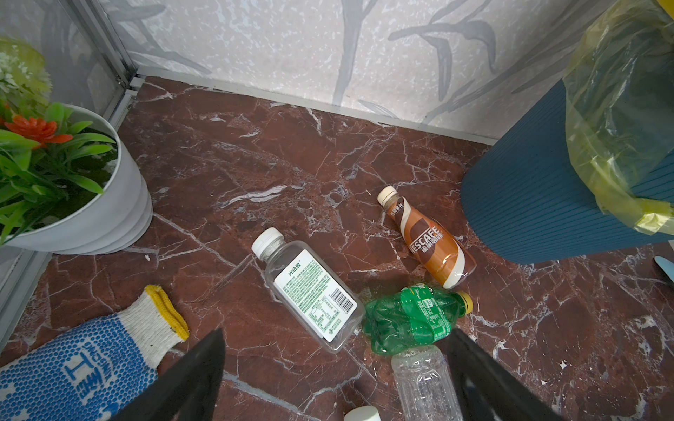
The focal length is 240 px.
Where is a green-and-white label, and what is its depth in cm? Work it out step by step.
Pixel: (324, 304)
Opposite edges: (288, 265), (343, 325)
Apparent size = √((343 - 288)² + (325 - 265)²) = 81 px
True size ≈ 9.2 cm
Depth = focal length · true size / apparent size = 240 · 9.2 / 81 = 27.3 cm
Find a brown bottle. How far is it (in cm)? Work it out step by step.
Pixel: (434, 246)
Opposite edges: (409, 248), (436, 222)
Apparent size = √((436 - 409)² + (248 - 222)²) = 37 px
True size ≈ 5.2 cm
Depth = focal length · true size / apparent size = 240 · 5.2 / 37 = 33.7 cm
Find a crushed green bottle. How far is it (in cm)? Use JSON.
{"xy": [413, 318], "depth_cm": 30.0}
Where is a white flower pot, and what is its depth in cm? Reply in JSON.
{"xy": [111, 222], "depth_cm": 23.2}
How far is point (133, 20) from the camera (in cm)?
37.1
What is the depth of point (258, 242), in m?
0.297
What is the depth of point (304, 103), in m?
0.460
